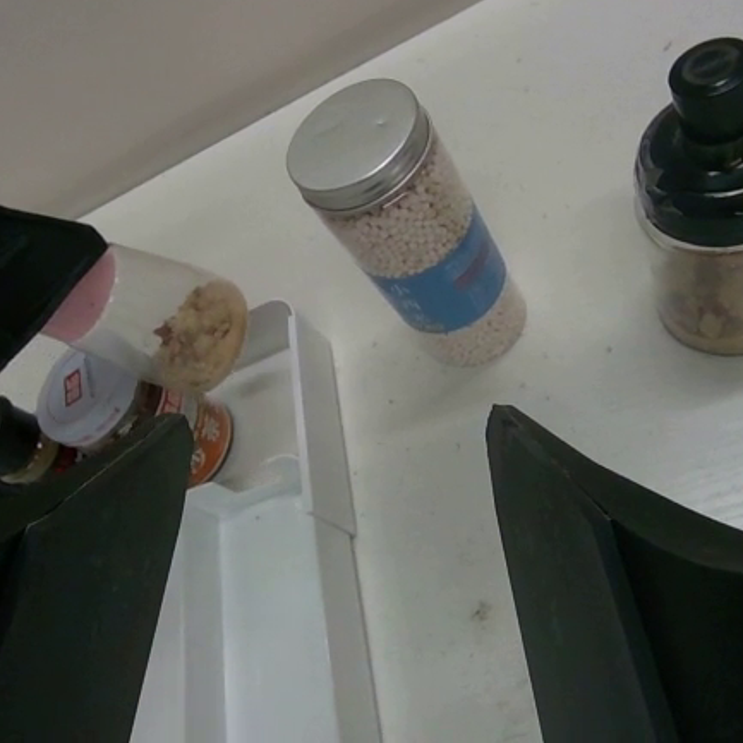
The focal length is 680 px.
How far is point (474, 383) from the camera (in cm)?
35.4
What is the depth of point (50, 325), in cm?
27.9
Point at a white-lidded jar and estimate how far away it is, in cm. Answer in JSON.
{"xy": [369, 163], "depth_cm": 24.7}
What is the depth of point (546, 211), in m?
0.387
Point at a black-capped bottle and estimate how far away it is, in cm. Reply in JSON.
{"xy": [731, 177], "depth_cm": 21.9}
